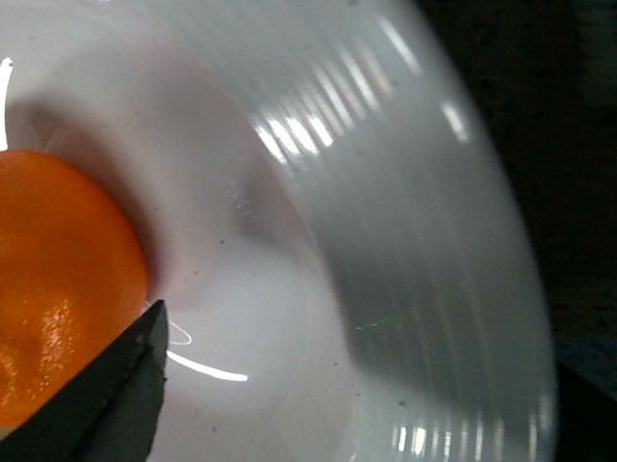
> With a left-right mirroring error, which side of the gripper would the orange @ (10, 266) show up on in the camera image, left or right?
Right
> To bring the orange @ (10, 266) and the gripper together by moving only the orange @ (10, 266), which way should it go in the camera view: right or left?
Right
